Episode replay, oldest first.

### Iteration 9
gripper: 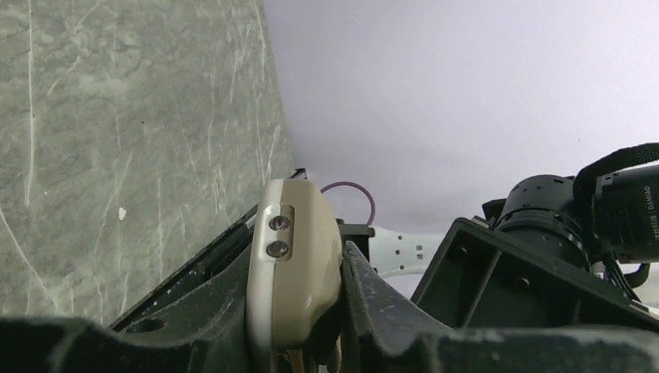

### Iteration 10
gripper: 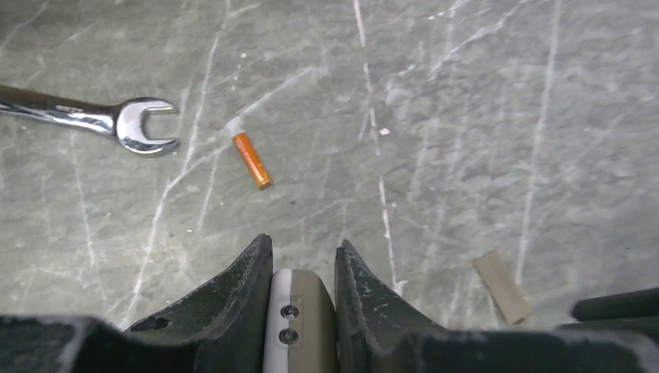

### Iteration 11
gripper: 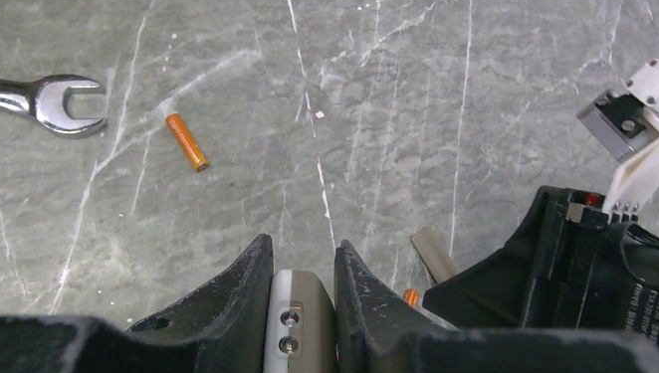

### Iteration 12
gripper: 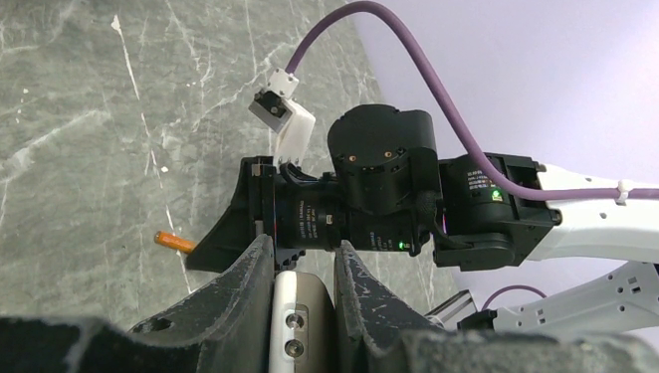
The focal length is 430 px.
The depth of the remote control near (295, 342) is 11.1 cm.
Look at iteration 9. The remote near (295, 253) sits 9.8 cm from the camera.
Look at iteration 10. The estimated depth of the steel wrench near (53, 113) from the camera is 29.4 cm.
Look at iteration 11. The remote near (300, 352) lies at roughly 10.7 cm from the camera.
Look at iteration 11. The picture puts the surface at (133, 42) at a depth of 31.7 cm.
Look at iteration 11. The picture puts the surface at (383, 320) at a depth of 8.1 cm.
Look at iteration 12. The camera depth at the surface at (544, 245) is 31.0 cm.
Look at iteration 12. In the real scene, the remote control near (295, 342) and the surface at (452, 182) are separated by 23.3 cm, point to point.
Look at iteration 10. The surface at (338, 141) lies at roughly 34.4 cm from the camera.
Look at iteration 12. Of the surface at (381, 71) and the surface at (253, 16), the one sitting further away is the surface at (381, 71).
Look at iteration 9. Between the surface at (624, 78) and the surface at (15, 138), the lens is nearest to the surface at (15, 138).
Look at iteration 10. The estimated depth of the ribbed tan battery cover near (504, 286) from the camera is 34.5 cm.
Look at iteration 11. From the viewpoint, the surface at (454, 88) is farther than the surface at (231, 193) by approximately 11.1 cm.
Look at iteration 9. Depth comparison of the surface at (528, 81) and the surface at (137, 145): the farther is the surface at (528, 81).
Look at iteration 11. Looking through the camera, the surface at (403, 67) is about 40.9 cm away.
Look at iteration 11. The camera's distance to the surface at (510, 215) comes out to 41.3 cm.
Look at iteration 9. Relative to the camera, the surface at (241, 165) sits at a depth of 55.6 cm.
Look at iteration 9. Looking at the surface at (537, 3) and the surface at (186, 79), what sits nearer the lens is the surface at (186, 79).
